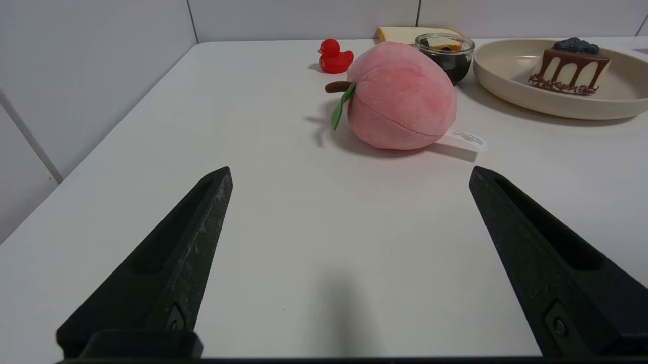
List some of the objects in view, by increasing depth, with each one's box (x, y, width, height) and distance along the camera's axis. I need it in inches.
- pink plush peach: [326, 42, 131, 108], 11.0 in
- chocolate cake slice: [528, 38, 82, 57], 15.1 in
- glass jar: [415, 33, 60, 52], 16.2 in
- red rubber duck: [318, 39, 36, 34], 18.3 in
- beige plate: [474, 39, 174, 81], 18.5 in
- bread slice: [378, 26, 84, 25], 21.9 in

